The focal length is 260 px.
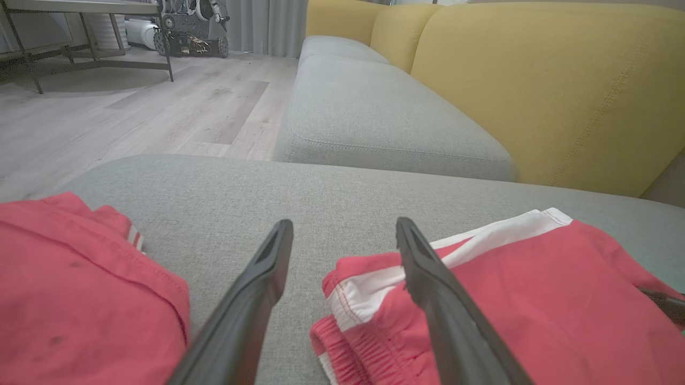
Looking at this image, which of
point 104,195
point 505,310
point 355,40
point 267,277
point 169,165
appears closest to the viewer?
point 267,277

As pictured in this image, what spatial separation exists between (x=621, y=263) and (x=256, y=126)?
1.417m

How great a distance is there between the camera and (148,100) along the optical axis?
1.470 metres

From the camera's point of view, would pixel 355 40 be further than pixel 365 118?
Yes

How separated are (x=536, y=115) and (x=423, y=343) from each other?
698 mm

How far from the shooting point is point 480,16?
2.896ft

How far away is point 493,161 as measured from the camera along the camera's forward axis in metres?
0.590

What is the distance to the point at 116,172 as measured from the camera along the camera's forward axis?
306mm

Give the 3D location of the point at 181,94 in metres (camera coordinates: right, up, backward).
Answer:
(-1.017, 0.692, -1.612)

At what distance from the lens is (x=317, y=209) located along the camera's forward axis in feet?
0.892

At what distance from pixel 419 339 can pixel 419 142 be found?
0.497 m

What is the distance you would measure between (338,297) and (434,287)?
7.4cm

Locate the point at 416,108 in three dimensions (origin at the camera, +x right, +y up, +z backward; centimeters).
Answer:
(19.4, 25.3, -68.6)

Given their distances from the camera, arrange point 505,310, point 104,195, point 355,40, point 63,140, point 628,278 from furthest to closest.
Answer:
1. point 355,40
2. point 63,140
3. point 104,195
4. point 628,278
5. point 505,310

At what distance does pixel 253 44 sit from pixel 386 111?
325.7 centimetres

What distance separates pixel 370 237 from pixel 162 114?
5.036 ft

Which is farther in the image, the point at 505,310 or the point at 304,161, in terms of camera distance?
the point at 304,161

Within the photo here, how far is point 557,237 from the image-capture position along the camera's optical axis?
249 millimetres

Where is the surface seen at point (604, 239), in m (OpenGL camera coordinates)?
(0.260, -0.035, -0.248)

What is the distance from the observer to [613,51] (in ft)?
1.518

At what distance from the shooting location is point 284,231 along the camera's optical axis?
0.310 ft

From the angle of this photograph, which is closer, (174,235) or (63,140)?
(174,235)

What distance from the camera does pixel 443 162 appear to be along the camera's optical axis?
0.563 m
